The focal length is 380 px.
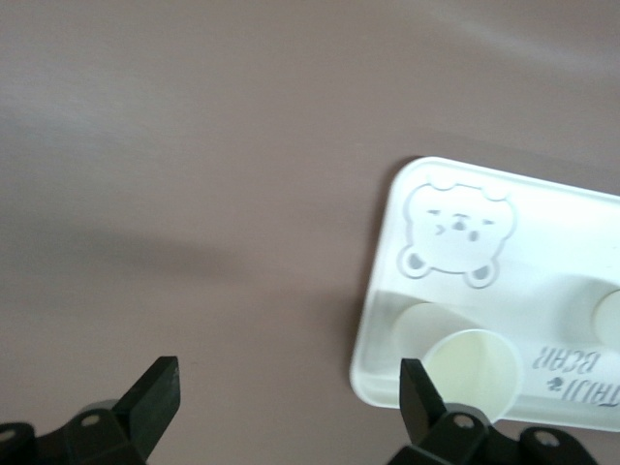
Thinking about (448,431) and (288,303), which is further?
(288,303)

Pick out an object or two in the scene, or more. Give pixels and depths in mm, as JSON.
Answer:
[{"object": "tray", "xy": [552, 291], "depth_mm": 344}]

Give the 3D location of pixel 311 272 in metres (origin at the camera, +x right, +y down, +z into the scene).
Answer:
(-0.001, 0.030, 0.318)

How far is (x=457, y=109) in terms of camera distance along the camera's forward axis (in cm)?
30.9

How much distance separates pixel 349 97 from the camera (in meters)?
0.30

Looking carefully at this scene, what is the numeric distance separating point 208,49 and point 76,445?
0.27 m

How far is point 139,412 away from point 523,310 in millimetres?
337

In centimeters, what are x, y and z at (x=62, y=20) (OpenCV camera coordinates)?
(-17.9, -15.4, 26.7)

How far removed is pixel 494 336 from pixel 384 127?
0.18 metres

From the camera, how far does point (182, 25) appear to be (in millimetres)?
276

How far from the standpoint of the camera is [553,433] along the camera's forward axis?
0.10 meters

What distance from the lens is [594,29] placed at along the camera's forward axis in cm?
31.1

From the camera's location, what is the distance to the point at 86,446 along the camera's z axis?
97 millimetres

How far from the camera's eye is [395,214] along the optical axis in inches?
12.35

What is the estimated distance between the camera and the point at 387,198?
12.34 inches

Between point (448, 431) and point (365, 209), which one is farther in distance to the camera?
point (365, 209)

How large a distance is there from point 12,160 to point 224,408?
25.9 centimetres

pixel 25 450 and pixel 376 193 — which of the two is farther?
pixel 376 193
